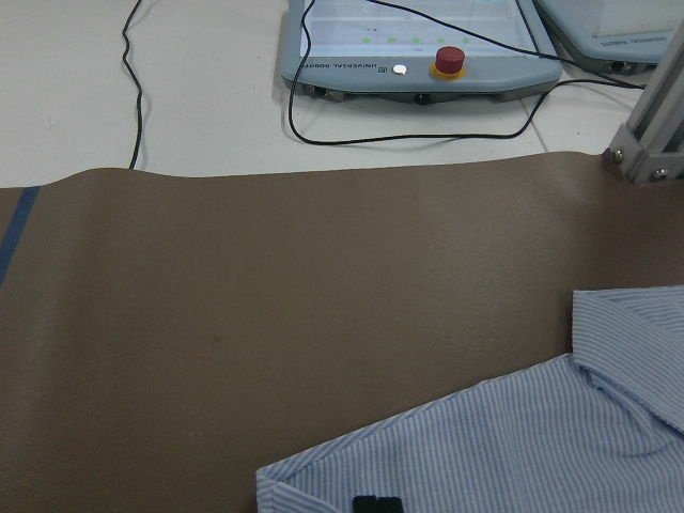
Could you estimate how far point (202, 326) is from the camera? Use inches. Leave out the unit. 9.8
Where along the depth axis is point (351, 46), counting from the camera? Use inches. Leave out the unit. 21.6
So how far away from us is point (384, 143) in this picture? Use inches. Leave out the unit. 19.6
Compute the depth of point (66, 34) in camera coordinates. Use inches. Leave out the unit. 24.4
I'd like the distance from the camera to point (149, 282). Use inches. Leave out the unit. 10.4
